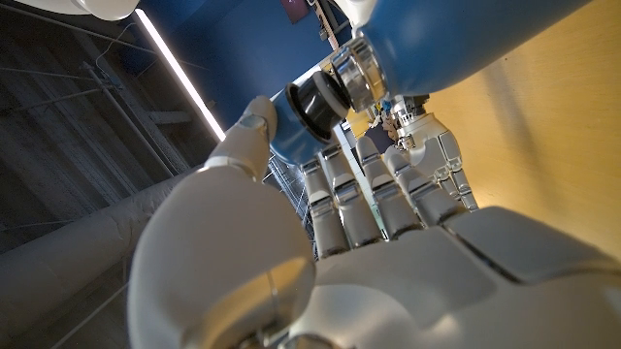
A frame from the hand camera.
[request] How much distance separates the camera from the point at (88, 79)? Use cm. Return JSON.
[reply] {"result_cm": 242.1}
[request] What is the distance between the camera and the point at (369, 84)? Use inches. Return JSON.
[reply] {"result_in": 4.8}
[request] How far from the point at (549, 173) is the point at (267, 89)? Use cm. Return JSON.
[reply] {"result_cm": 378.5}
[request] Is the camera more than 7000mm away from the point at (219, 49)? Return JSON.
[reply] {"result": false}
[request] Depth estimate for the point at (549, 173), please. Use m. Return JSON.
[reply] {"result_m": 0.347}
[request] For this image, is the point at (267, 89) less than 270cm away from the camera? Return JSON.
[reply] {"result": false}
